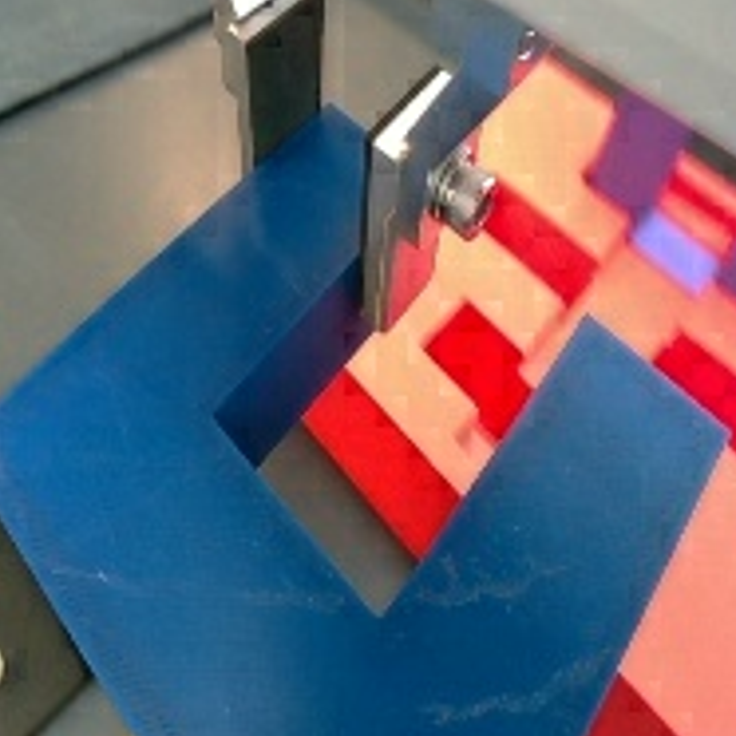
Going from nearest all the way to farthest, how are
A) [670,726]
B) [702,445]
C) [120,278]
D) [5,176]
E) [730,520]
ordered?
[702,445] → [670,726] → [730,520] → [120,278] → [5,176]

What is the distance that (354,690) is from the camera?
10.1 centimetres

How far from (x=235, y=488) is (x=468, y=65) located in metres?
0.074

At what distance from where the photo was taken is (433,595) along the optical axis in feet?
0.359

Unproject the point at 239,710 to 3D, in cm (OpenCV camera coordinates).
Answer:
(-2.1, 4.1, 9.7)

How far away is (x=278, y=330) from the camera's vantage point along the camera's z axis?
0.132 m

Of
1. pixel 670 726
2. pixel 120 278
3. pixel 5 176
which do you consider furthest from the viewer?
pixel 5 176

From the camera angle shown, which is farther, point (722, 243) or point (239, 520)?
point (722, 243)

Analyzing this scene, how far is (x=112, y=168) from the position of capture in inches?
14.30

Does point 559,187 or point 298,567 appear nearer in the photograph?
point 298,567

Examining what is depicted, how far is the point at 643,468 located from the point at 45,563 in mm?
113

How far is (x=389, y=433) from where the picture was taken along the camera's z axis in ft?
0.817

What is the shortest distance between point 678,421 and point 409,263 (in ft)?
0.198

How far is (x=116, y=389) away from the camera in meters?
0.121

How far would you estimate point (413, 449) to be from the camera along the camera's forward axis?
0.242 metres

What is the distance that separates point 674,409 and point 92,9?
41.0cm

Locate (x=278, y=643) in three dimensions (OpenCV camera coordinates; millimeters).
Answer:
(-15, 35, 103)

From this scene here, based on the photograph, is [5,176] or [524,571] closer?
[524,571]

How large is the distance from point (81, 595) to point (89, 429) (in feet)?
0.084

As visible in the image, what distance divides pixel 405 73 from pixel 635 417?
37.2cm

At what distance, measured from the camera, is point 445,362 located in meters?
0.297

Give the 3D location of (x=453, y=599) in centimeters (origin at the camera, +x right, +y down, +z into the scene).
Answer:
(1.5, 3.0, 10.9)

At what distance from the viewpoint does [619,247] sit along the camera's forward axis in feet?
1.069
